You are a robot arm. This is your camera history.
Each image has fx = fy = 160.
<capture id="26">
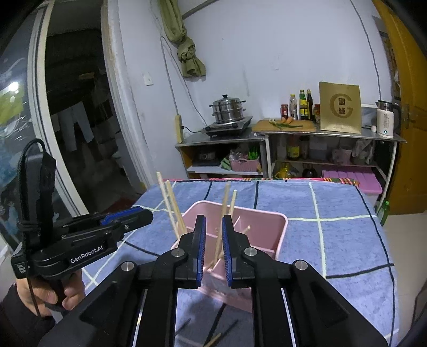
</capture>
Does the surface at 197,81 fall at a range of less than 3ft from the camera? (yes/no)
no

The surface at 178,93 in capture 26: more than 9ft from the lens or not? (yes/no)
no

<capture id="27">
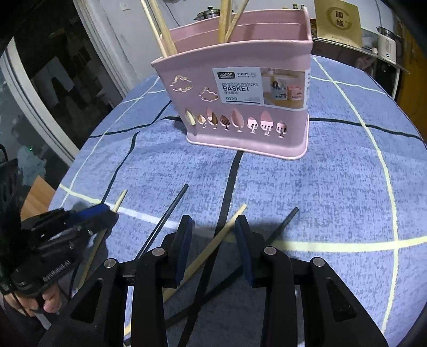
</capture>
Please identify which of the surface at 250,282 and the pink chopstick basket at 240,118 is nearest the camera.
the surface at 250,282

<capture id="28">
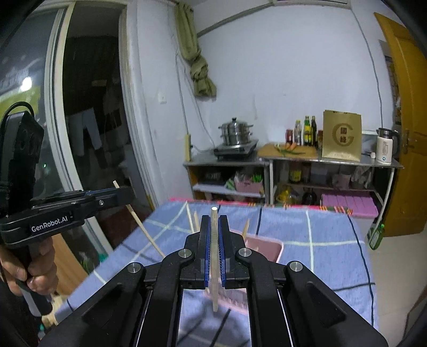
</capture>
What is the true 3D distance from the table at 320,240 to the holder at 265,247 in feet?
around 0.8ft

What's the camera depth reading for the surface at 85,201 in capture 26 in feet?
around 7.5ft

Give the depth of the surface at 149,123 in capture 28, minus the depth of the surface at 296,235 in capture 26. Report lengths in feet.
2.6ft

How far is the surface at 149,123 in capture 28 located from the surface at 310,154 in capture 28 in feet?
around 3.9ft

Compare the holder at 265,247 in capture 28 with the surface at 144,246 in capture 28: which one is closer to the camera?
the holder at 265,247 in capture 28

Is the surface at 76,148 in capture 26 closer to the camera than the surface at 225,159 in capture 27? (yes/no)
no

